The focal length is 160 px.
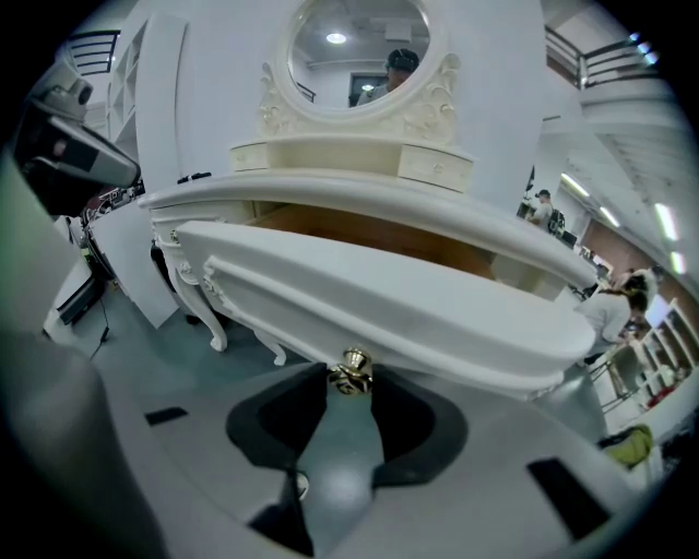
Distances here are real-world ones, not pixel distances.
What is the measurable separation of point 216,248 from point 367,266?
0.12 metres

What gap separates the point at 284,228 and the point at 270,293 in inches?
7.21

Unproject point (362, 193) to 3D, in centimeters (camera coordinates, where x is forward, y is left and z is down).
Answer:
(12.5, -0.8, -7.2)

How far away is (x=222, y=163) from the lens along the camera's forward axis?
1.746 ft

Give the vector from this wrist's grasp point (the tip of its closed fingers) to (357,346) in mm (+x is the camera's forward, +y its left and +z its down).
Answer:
(-10, -10, -13)

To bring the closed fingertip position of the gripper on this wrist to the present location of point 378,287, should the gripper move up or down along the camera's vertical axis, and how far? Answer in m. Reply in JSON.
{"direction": "up", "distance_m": 0.050}

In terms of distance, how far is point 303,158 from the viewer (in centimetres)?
44.8

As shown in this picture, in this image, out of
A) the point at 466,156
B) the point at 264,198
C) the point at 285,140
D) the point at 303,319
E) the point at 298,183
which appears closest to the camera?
the point at 303,319

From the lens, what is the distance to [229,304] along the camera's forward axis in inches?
4.68

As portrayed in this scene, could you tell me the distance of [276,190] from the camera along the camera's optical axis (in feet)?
0.49

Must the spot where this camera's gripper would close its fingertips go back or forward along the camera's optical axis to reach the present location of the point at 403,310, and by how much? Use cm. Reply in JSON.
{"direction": "back", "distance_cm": 3.3}

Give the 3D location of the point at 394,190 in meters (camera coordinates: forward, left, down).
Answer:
(0.118, -0.033, -0.072)

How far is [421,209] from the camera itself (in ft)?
0.38

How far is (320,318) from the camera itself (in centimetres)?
9.6

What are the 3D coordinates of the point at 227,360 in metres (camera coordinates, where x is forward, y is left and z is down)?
(0.650, 0.610, 0.389)

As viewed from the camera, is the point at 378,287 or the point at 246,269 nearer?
the point at 378,287

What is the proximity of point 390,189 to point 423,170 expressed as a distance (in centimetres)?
30.1

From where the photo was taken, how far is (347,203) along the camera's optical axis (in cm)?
13.5

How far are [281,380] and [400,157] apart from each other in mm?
451

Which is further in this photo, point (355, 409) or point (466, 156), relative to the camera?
point (355, 409)

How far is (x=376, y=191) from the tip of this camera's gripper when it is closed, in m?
0.13

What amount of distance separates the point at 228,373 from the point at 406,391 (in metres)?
0.90

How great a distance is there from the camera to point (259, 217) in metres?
0.21

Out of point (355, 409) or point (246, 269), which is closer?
point (246, 269)

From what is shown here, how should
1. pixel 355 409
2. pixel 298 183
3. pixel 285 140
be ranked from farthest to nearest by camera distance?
pixel 355 409 > pixel 285 140 > pixel 298 183

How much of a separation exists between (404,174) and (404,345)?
403mm

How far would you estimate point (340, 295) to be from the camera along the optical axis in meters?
0.09
